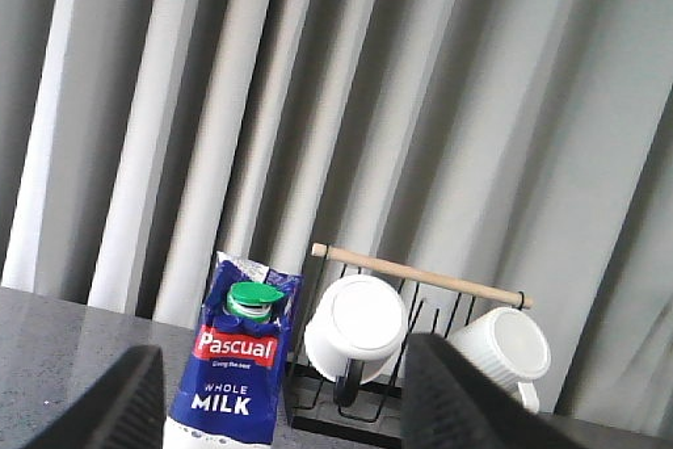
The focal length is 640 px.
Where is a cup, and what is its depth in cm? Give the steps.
Position in the image: (354, 330)
Edges: (317, 369), (393, 289)
Span in pixels = √((393 − 317)² + (369 − 289)²) = 110 px
True span ≈ 11.4 cm
Distance = focal length × true span ÷ span in pixels = 640 × 11.4 ÷ 110 = 66.3 cm
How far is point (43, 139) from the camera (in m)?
0.765
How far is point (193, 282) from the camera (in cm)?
82.0
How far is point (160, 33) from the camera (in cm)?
75.6
